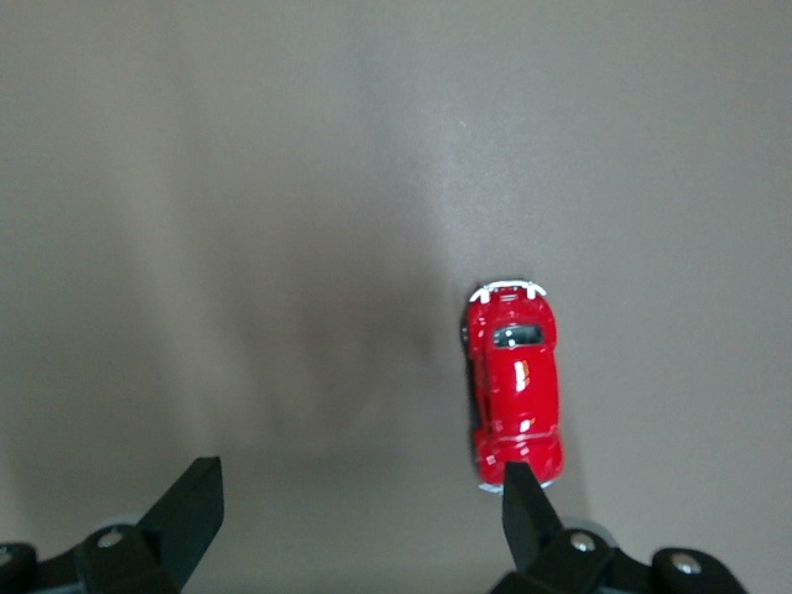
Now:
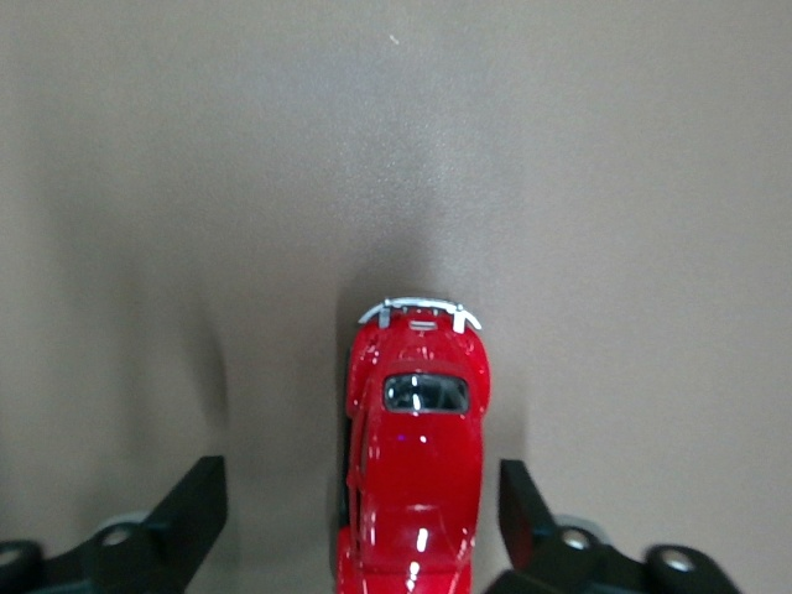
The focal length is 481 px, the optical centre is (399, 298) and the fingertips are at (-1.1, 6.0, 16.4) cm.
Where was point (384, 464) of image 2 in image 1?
[498, 382]
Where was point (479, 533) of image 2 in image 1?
[563, 421]
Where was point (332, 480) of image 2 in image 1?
[466, 400]
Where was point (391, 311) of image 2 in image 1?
[488, 292]
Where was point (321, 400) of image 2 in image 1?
[453, 349]
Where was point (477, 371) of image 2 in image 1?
[546, 320]
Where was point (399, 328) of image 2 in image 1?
[494, 301]
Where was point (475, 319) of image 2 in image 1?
[541, 288]
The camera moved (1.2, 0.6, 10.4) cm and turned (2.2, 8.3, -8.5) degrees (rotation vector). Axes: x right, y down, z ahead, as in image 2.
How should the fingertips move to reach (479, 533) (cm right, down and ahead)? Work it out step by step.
Same point in image 1: (563, 421)
Lens distortion: small
With the camera's turn undone = (563, 421) rotated by (-2.2, -8.3, 8.5) degrees = (469, 454)
Disparity in y = 454 - 533 = -79 px
Pixels from centre = 454 - 298 = 156 px
Depth = (focal length * move down - pixels from centre * move ahead) / disparity = (481 * 0.6 - 156 * 10.4) / (-79) = (288.6 - 1622.4) / (-79) = -1333.8 / (-79) = 16.9 cm
Right of the camera = (x - centre x) * depth / focal length = (479 - 399) * 16.9 / 481 = 2.8 cm
Down from the camera = (y - centre y) * depth / focal length = (533 - 298) * 16.9 / 481 = 8.3 cm
Offset = (right, down, depth) - fingertips = (2.8, 8.3, 16.9) - (-1.1, 6.0, 16.4) = (3.9, 2.3, 0.5) cm
Would closing now pinch that exact spot? no
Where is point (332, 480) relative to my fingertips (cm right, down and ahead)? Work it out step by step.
Same point in image 1: (466, 400)
Lens distortion: small
With the camera's turn undone = (466, 400) rotated by (-2.2, -8.3, 8.5) degrees = (379, 422)
Disparity in y = 422 - 480 = -58 px
Pixels from centre = 422 - 298 = 124 px
Depth = (focal length * move down - pixels from centre * move ahead) / disparity = (481 * 0.6 - 124 * 10.4) / (-58) = (288.6 - 1289.6) / (-58) = -1001 / (-58) = 17.3 cm
Right of the camera = (x - centre x) * depth / focal length = (332 - 399) * 17.3 / 481 = -2.4 cm
Down from the camera = (y - centre y) * depth / focal length = (480 - 298) * 17.3 / 481 = 6.5 cm
Offset = (right, down, depth) - fingertips = (-2.4, 6.5, 17.3) - (-1.1, 6.0, 16.4) = (-1.3, 0.5, 0.9) cm
Would closing now pinch that exact spot? maybe
